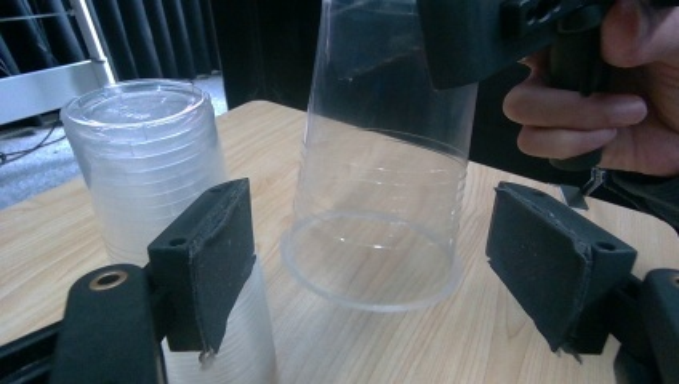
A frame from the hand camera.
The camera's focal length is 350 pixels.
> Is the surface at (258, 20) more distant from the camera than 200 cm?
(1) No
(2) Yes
1
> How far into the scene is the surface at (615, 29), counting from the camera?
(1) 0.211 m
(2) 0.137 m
2
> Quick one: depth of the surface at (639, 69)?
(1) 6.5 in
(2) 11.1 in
1
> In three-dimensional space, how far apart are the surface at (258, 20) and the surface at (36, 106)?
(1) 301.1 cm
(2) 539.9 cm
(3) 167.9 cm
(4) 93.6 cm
4
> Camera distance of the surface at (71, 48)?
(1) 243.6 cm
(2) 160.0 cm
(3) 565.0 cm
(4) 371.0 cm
2
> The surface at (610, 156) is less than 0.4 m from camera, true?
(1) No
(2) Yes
2
